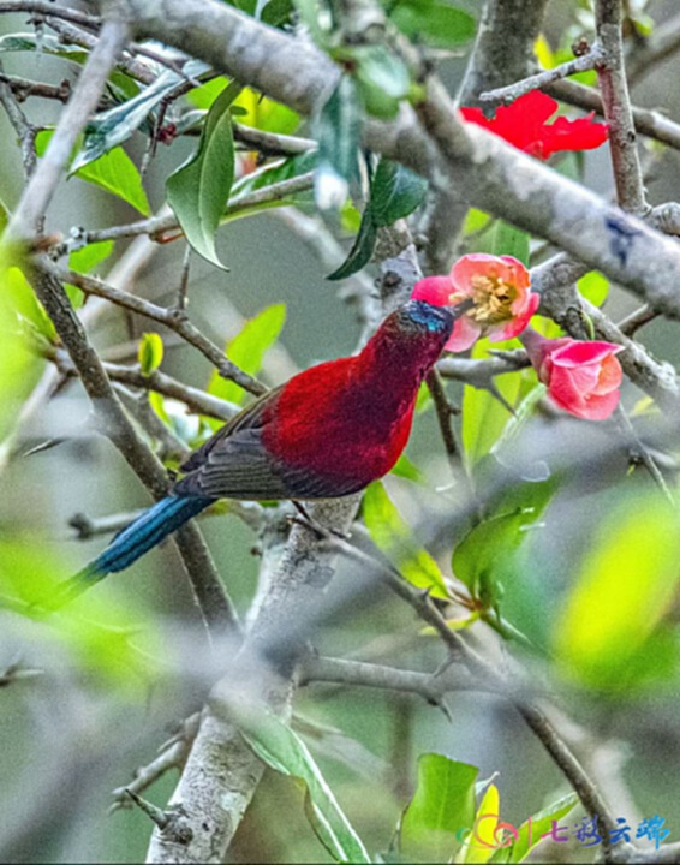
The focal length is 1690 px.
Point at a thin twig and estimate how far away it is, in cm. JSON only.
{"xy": [132, 448], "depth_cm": 40.9}
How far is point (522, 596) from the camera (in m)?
0.314
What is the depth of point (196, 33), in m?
0.272
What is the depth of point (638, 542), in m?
0.261
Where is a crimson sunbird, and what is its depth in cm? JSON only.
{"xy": [303, 434], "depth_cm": 40.5}
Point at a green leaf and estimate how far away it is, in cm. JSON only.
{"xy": [207, 180], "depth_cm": 35.2}
